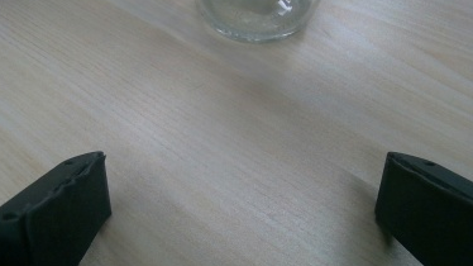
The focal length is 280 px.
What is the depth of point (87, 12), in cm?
14.5
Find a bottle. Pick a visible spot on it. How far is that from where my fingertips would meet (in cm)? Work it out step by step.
Where the fingertips would meet: pixel (237, 156), depth ≈ 11.2 cm
Bottle: pixel (256, 15), depth ≈ 14.1 cm
Forward = object depth − fingertip depth = 14.1 − 11.2 = 2.9 cm
Right of the fingertips ≈ 1.2 cm
Down from the fingertips ≈ -7.1 cm
Distance = √(forward² + right² + down²) = √(2.9² + 1.2² + (-7.1)²) = 7.8 cm
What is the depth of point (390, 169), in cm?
7.7
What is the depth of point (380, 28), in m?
0.14
